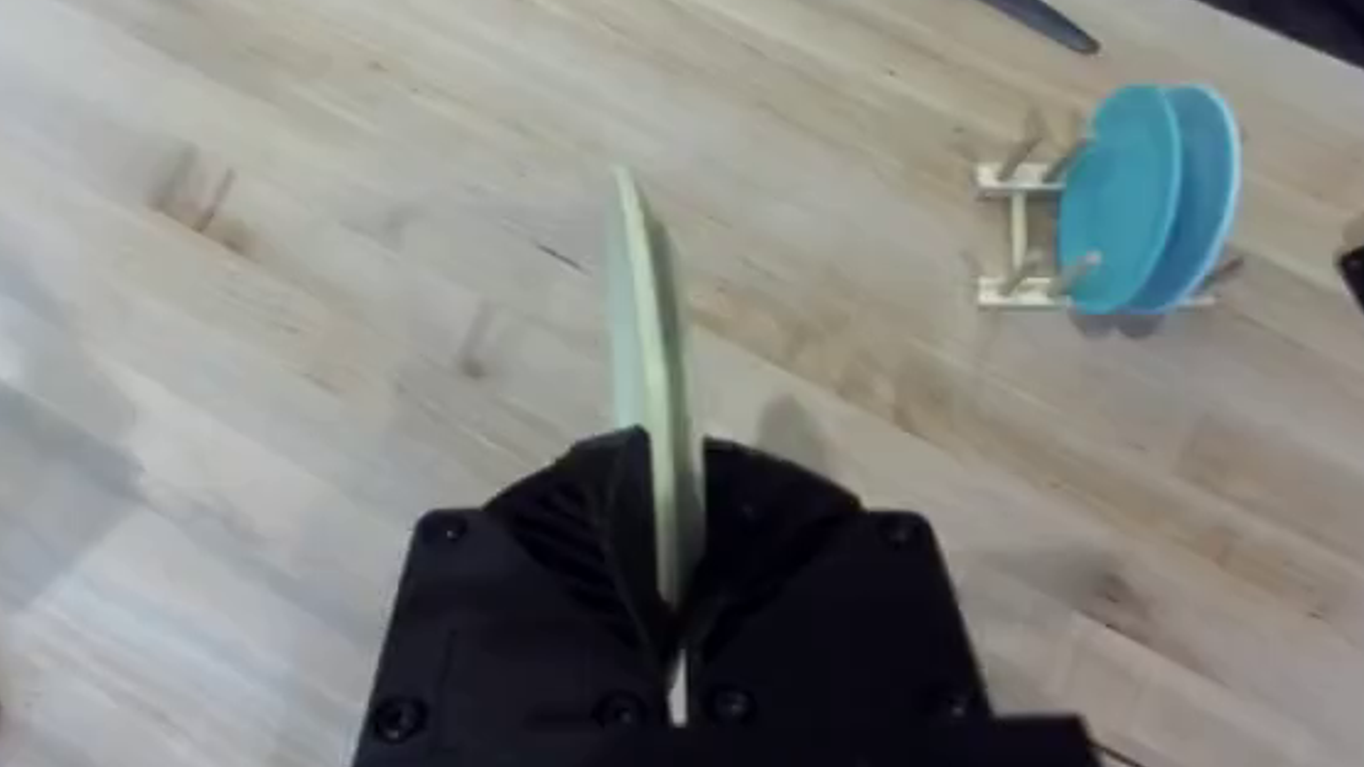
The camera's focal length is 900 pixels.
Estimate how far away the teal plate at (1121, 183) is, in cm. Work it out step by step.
Real size ≈ 11.0 cm
Edges: (1099, 313), (1140, 88)
Size in pixels = √((1140 - 1099)² + (313 - 88)²) = 229 px
Distance from the camera = focal length · real size / size in pixels = 900 · 11.0 / 229 = 43.2 cm
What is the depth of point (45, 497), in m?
0.535
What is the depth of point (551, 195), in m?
0.546
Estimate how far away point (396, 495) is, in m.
0.520
